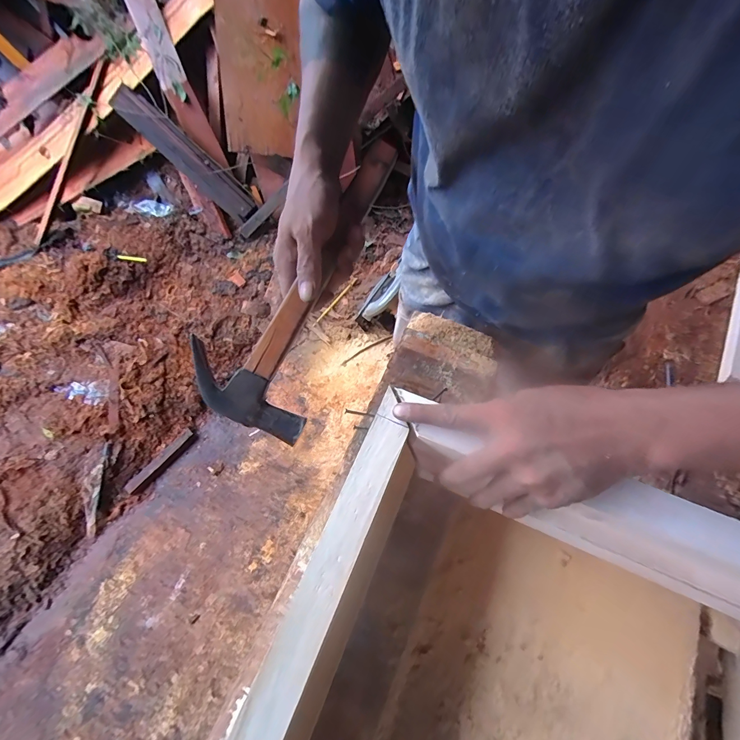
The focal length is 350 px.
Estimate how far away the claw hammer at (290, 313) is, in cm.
33.4
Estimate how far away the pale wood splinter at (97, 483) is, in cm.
112.8
